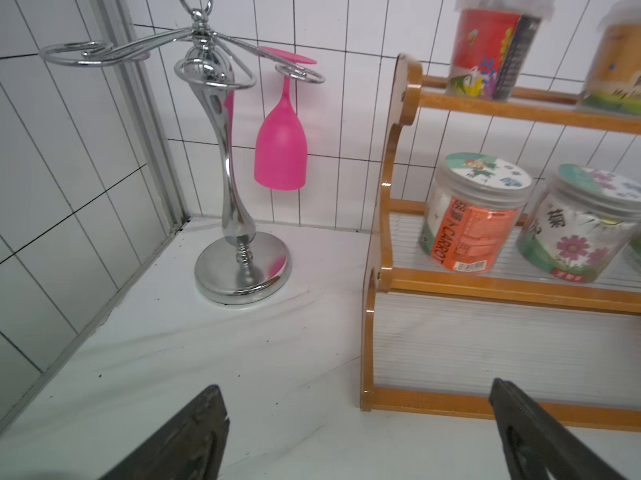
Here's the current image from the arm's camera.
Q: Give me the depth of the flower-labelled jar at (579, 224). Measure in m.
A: 0.207 metres.
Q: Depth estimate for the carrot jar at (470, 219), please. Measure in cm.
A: 21.4 centimetres.
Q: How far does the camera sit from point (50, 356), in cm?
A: 36.0 centimetres.
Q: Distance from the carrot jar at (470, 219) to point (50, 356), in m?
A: 0.488 metres.
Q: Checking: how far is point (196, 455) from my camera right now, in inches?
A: 3.4 inches.
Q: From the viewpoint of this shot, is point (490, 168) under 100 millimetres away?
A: No.
